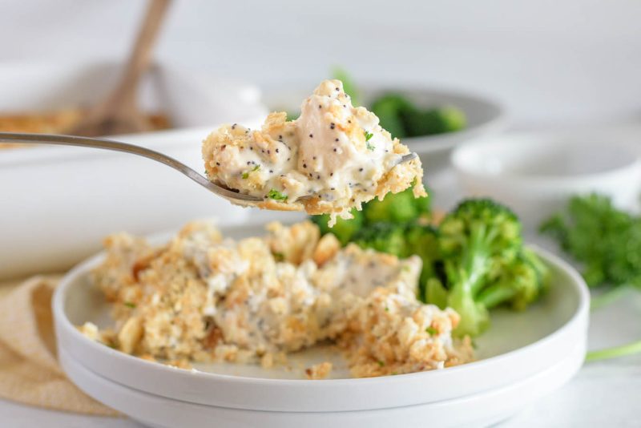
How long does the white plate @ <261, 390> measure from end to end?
19.0 cm

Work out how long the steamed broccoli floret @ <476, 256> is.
6.2 cm

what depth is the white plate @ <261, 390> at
47.0 cm

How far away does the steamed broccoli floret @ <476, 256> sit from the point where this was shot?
59.2 cm

